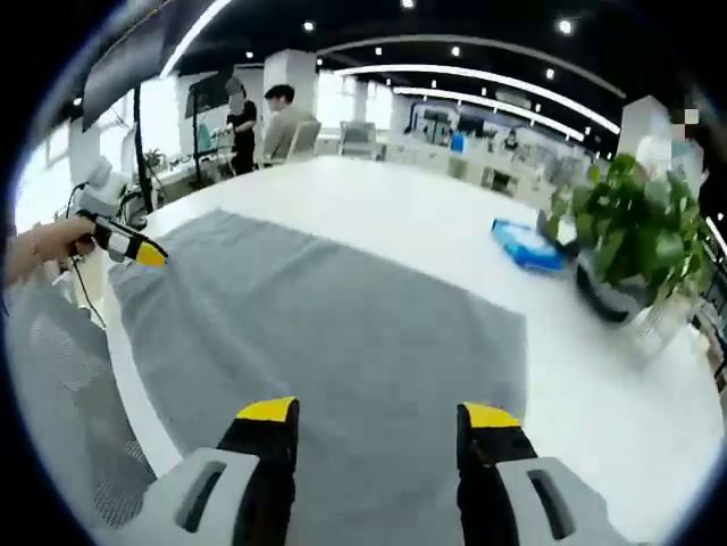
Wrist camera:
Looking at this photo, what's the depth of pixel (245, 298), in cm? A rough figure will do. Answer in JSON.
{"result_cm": 26}
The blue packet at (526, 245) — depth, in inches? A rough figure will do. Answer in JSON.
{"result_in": 15}
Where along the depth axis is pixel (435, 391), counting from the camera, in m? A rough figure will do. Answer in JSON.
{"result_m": 0.19}
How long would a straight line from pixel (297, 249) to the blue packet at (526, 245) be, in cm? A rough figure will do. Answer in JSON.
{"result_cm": 40}
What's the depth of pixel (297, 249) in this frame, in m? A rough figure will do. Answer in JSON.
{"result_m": 0.35}
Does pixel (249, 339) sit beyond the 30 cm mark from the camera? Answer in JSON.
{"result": false}
